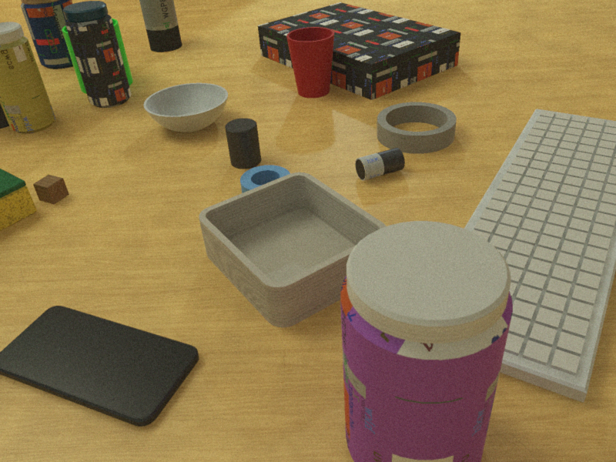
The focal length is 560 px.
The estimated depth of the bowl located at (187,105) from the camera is eight hundred six millimetres.
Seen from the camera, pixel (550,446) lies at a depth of three hundred fifty-seven millimetres.
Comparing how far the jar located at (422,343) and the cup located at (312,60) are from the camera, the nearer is the jar.
